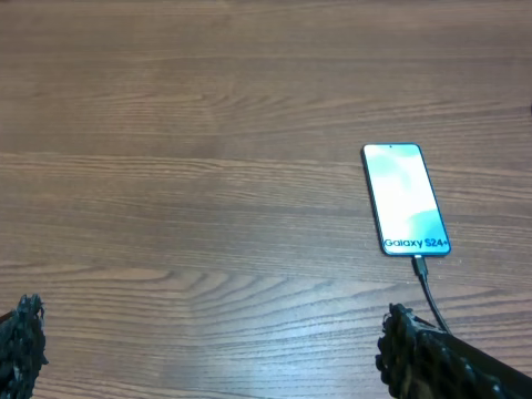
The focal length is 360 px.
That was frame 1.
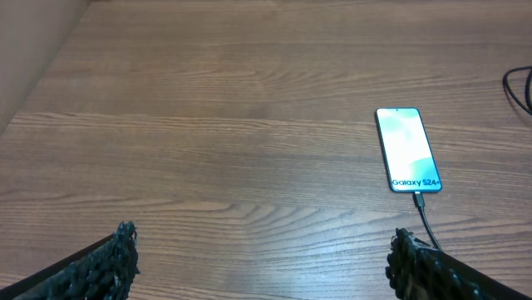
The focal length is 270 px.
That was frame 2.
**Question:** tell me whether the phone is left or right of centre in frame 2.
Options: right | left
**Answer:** right

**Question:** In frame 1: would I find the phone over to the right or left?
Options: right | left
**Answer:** right

